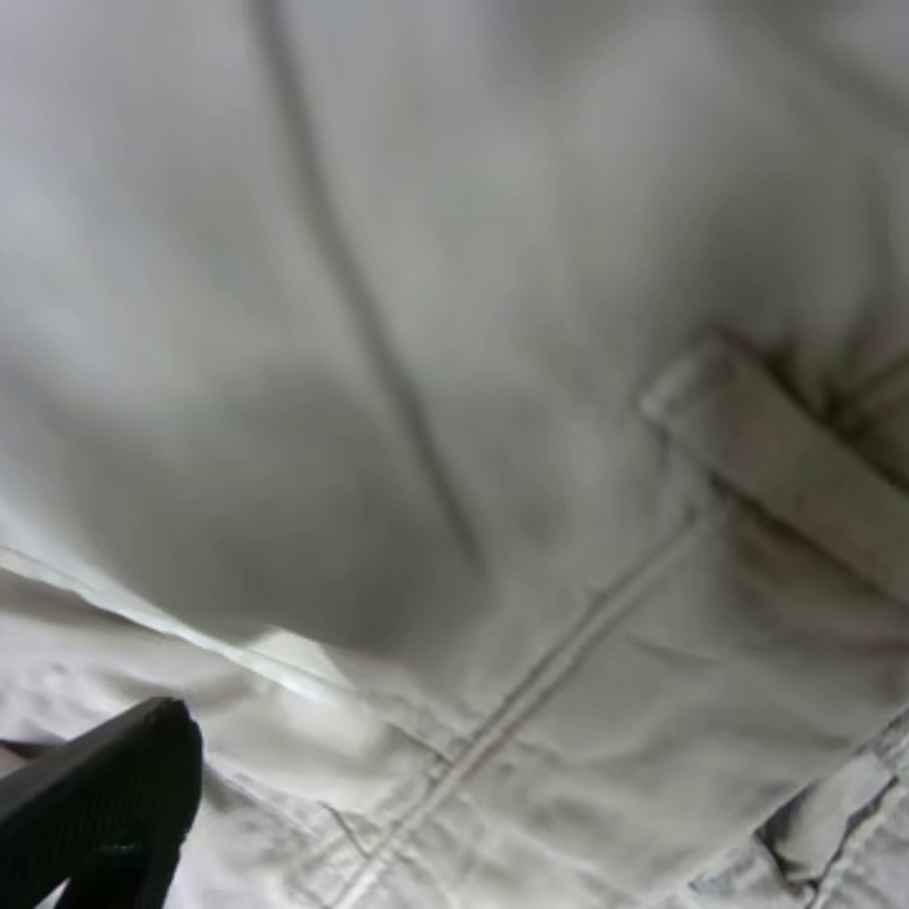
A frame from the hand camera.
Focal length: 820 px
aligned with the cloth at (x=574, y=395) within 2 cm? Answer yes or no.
no

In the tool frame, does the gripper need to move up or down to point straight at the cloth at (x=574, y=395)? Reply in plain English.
You'd move up.

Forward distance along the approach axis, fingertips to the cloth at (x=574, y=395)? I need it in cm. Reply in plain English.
3.4 cm or so.

